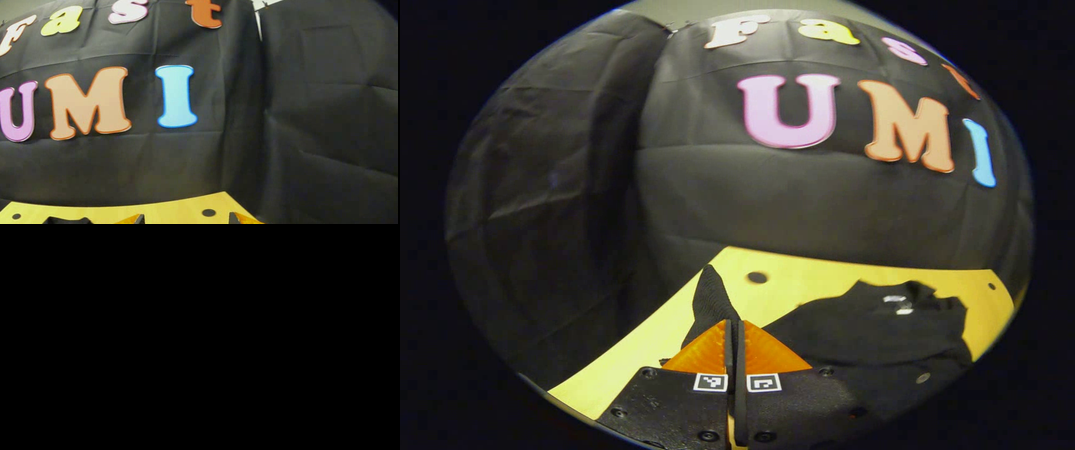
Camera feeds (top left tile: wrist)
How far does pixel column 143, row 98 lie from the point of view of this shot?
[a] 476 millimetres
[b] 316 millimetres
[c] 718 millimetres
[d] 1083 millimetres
c
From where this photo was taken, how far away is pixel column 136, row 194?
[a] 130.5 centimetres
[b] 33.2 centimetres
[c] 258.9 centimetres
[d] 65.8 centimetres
d
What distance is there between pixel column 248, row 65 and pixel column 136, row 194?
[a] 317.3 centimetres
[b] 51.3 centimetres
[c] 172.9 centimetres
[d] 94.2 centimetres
d
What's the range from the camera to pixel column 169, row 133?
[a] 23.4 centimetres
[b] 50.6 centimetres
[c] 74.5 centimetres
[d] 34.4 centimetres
c
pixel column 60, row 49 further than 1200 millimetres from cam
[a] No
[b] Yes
a
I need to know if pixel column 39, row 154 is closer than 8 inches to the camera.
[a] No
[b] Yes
a
